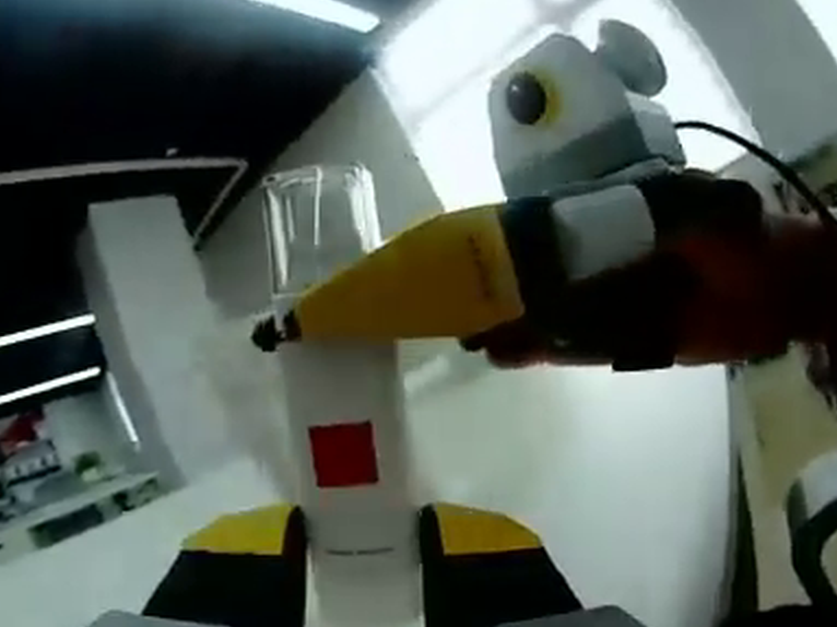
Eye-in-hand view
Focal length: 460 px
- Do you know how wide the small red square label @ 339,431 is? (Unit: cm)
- I'd estimate 1.5 cm.
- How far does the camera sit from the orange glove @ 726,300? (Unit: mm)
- I'd say 138 mm.
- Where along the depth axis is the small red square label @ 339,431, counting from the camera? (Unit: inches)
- Roughly 4.2 in.
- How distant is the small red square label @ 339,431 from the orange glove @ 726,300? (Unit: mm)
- That's roughly 155 mm.
